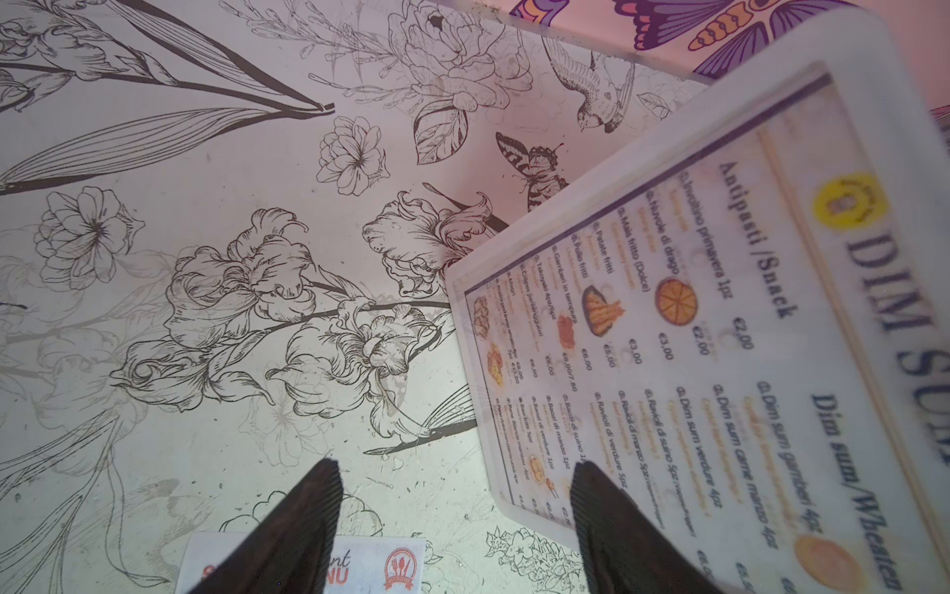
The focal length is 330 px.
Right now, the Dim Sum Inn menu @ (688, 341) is 9.3 cm from the gripper tips.
